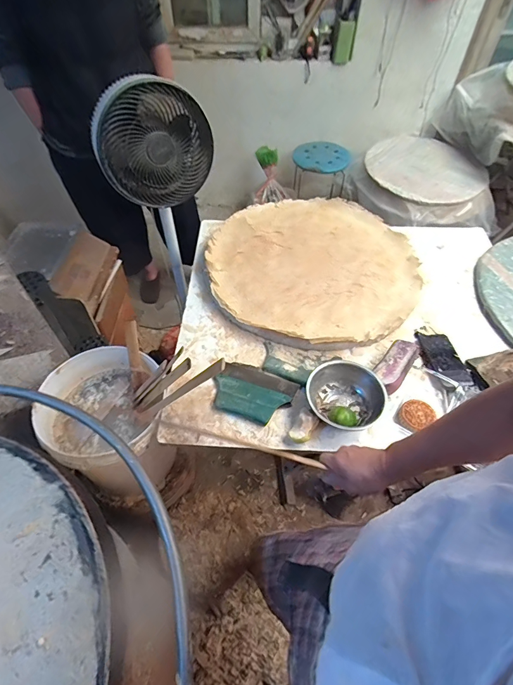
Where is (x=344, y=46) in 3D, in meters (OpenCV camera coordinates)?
(0.445, -1.487, 1.841)

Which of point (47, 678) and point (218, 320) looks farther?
point (218, 320)

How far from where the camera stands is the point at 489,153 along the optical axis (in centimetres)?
184.5

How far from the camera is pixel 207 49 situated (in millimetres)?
1871

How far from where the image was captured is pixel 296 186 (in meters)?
2.25

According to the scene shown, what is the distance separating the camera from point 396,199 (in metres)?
1.83

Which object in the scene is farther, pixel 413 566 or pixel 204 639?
pixel 204 639

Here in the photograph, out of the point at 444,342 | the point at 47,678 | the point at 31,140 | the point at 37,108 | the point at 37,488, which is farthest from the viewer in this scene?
the point at 31,140

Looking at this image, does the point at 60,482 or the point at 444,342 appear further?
the point at 444,342

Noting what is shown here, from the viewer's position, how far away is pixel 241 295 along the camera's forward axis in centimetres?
100.0

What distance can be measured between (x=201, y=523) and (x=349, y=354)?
0.66 metres

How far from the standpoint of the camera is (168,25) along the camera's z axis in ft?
5.80

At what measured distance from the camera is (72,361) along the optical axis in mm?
888

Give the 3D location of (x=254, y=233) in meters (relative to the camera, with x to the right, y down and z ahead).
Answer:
(-0.005, -0.343, 1.150)

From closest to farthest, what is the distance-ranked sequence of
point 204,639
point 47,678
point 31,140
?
point 47,678, point 204,639, point 31,140

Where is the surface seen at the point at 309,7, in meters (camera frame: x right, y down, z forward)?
(0.260, -1.640, 1.795)

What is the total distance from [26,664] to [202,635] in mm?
852

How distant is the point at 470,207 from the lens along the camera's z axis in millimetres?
1727

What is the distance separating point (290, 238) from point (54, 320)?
0.74 metres

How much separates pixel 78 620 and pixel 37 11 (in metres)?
1.47

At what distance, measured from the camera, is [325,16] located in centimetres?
180.7

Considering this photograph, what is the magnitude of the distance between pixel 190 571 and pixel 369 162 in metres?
2.03

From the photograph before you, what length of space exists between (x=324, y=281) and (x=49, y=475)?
0.79m
